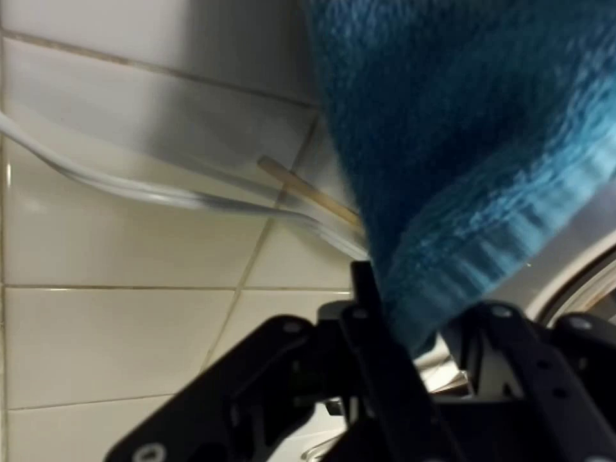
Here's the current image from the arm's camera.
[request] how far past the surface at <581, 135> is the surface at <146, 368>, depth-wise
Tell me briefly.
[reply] The gap is 0.190 m.
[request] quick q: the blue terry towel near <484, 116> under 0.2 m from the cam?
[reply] yes
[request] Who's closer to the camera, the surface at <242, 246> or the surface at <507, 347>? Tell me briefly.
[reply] The surface at <507, 347> is closest.
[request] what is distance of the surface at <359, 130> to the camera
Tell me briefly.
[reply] The camera is 0.140 m from the surface at <359, 130>.
